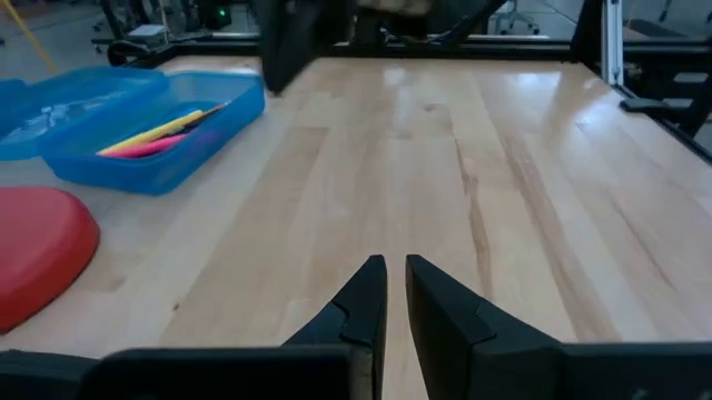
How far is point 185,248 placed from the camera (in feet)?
0.863

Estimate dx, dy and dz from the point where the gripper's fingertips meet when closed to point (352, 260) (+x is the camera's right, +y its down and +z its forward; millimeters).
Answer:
(-15, 21, 142)

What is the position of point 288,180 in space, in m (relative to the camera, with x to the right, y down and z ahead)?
(-0.065, -0.021, 0.331)

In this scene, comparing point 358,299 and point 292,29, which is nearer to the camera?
point 358,299

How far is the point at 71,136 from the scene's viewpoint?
340mm

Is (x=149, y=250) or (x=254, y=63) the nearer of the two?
(x=149, y=250)

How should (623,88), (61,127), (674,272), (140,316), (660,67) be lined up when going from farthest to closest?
(660,67)
(623,88)
(61,127)
(674,272)
(140,316)

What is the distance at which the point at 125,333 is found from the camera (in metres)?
0.207

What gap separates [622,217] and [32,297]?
0.416m

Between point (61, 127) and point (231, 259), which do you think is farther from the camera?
point (61, 127)

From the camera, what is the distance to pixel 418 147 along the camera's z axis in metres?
0.378

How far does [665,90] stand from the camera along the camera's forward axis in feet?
1.970

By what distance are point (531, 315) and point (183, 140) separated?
0.308m

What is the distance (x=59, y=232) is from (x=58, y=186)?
0.124m

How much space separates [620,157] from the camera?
356 mm

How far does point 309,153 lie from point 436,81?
0.267 m

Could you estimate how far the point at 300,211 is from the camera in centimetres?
29.5

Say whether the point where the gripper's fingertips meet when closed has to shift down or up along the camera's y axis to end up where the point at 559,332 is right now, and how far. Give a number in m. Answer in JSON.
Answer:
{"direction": "down", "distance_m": 0.055}

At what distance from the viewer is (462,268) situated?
0.244 metres

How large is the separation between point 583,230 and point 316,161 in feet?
0.781

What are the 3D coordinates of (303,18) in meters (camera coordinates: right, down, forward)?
(-0.036, -0.119, 0.229)

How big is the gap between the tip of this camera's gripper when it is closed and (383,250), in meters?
0.150

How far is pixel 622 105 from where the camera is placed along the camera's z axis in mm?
451

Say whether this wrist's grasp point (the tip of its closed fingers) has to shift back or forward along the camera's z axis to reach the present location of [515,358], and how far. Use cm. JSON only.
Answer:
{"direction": "back", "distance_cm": 6.4}

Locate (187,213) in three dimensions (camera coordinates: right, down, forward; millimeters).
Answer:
(-141, 8, 296)

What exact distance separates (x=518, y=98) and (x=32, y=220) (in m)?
0.523

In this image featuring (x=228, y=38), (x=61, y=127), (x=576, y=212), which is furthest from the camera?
(x=228, y=38)
